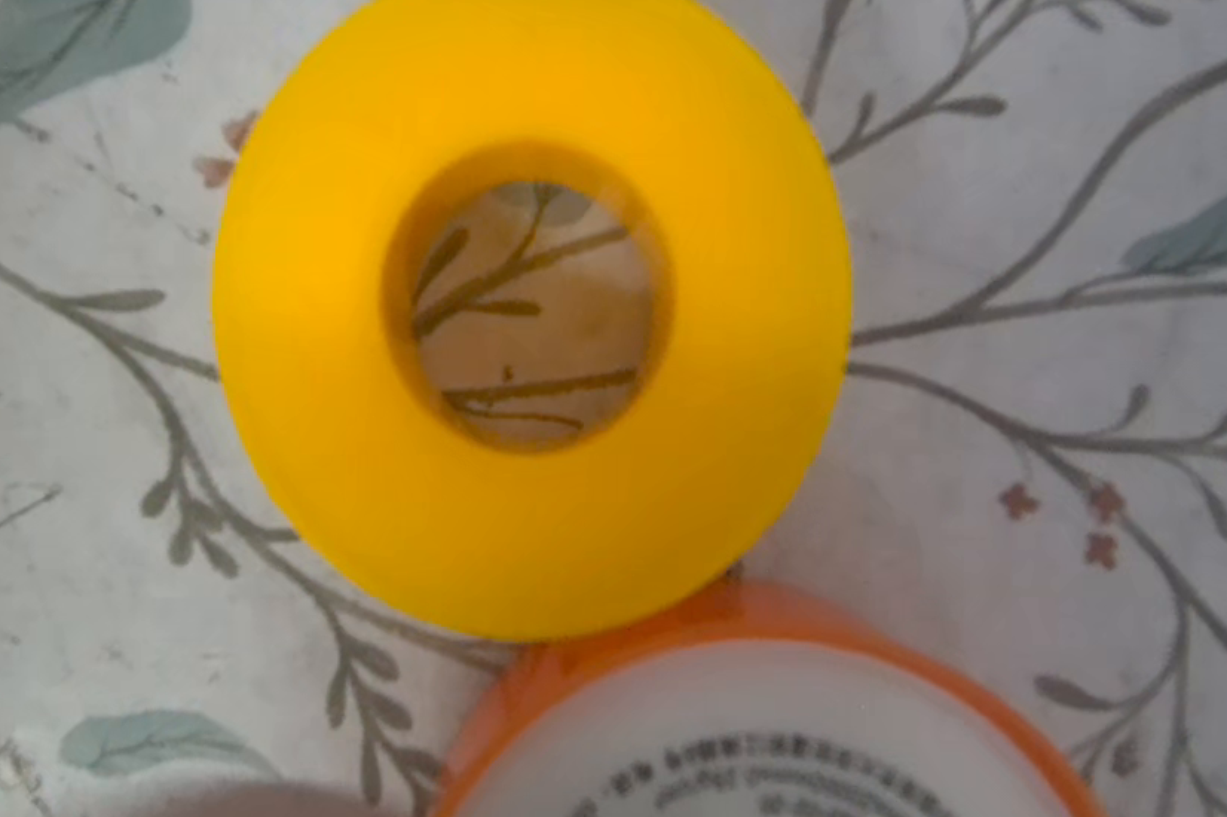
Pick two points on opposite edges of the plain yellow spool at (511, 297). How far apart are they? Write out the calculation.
Physical span ≈ 5.9 cm
Edges: (213, 297), (850, 297)
Span in pixels = 850 - 213 = 637 px
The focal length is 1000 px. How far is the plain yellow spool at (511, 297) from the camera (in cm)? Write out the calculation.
Depth = focal length * physical span / span in pixels = 1000 * 5.9 / 637 = 9.3 cm
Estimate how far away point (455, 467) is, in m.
0.091
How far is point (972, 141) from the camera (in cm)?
11.6
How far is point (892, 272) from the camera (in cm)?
11.6
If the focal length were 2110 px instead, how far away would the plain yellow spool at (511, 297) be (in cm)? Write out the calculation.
Depth = focal length * physical span / span in pixels = 2110 * 5.9 / 637 = 19.5 cm
